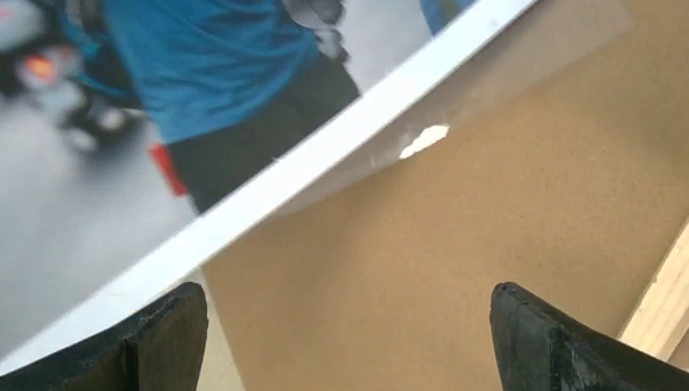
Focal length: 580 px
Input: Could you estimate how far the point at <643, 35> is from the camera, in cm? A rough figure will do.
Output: 22
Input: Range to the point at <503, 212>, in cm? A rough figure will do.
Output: 26
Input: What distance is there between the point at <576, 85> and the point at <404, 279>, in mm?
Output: 121
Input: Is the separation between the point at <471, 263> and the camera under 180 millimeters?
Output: No
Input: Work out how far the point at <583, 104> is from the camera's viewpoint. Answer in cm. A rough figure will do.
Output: 23
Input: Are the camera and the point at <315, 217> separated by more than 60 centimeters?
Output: No
